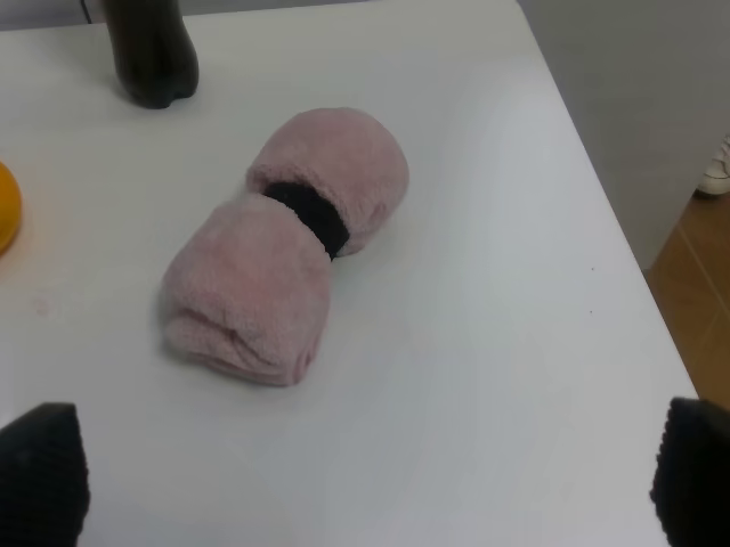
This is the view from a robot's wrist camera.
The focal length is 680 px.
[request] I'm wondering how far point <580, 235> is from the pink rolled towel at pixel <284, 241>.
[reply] 209 mm
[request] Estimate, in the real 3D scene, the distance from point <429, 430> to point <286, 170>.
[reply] 172 mm
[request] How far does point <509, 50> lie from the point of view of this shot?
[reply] 578 mm
